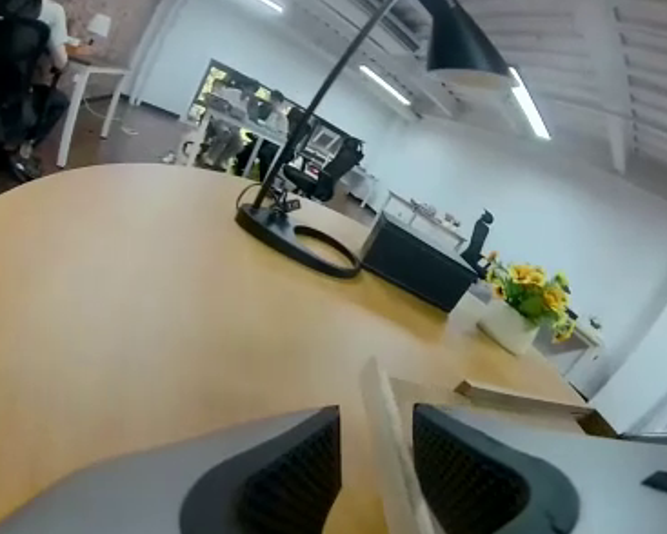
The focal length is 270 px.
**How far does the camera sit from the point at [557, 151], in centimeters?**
Roughly 287 centimeters from the viewpoint.

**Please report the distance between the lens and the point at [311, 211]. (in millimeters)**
Around 652 millimeters.

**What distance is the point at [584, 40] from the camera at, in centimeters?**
The depth is 133 centimeters.

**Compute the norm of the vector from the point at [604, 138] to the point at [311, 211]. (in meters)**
Straight line: 4.03 meters.

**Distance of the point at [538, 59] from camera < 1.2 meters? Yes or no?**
No

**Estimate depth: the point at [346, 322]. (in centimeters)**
Maybe 31 centimeters.

